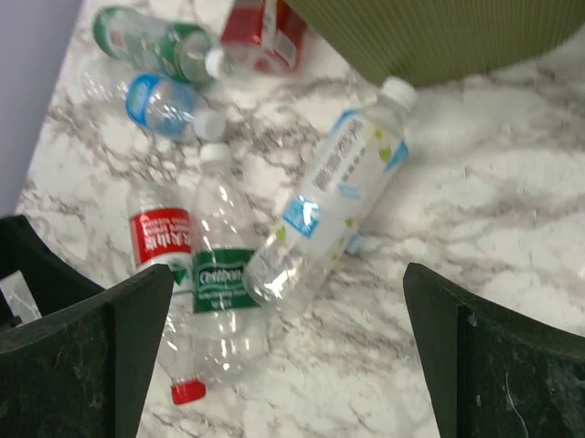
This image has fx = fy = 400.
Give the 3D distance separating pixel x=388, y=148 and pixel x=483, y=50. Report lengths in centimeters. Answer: 9.5 cm
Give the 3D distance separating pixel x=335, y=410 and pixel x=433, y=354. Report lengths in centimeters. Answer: 25.9 cm
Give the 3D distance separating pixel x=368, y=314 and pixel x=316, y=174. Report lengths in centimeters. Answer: 12.9 cm
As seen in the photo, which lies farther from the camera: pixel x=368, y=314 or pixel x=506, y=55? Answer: pixel x=368, y=314
